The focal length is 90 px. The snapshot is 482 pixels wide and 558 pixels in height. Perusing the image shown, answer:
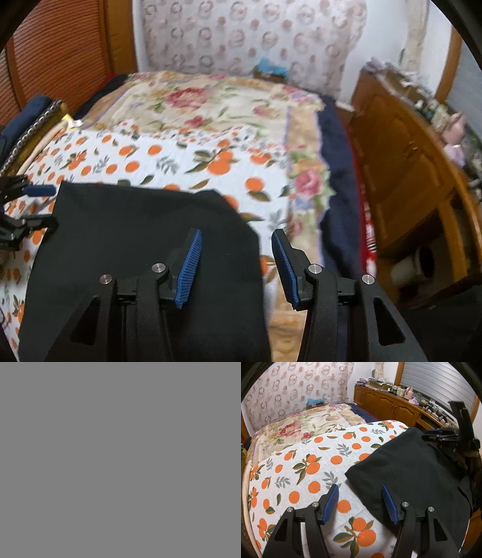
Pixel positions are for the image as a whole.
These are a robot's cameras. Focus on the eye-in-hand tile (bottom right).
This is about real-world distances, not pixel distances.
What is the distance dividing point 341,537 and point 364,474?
0.322ft

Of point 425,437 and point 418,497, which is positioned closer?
point 418,497

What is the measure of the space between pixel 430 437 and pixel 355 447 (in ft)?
0.602

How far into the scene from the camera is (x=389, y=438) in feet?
0.751

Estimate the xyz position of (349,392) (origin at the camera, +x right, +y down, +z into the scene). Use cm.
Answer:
(-23.7, -152.2, 160.4)

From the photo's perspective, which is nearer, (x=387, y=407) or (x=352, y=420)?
(x=352, y=420)

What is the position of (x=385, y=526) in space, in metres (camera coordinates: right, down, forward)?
(0.034, 0.089, 0.105)

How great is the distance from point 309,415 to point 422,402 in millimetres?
1592

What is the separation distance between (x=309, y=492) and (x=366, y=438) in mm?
165

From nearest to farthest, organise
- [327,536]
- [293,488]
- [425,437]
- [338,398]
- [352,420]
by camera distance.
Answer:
[327,536], [293,488], [425,437], [352,420], [338,398]

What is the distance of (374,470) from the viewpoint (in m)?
0.141

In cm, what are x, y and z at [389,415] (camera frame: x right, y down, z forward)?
(44.1, -72.5, 125.4)

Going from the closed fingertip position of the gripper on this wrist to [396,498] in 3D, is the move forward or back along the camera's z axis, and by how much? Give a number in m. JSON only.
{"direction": "back", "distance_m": 0.044}

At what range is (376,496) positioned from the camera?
0.393 ft

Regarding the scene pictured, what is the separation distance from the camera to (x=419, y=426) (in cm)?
101.2

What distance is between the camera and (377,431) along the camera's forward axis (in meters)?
0.240

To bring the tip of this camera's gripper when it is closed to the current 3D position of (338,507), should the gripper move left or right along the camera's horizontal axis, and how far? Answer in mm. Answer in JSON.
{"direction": "left", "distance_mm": 31}

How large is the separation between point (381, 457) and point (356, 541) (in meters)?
0.136

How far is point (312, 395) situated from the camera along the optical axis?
4.004 ft

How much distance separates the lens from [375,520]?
11.1 cm

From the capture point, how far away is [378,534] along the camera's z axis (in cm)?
9.8

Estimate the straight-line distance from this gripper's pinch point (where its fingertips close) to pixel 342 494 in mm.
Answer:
29

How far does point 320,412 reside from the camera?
2.901ft

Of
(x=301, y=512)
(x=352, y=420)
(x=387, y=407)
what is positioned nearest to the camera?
(x=301, y=512)

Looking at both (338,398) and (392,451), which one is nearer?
(392,451)

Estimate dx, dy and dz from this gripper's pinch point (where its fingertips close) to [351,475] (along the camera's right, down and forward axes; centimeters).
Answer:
(-1.2, -1.6, 0.3)

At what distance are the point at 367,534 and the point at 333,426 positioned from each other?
78.3 cm
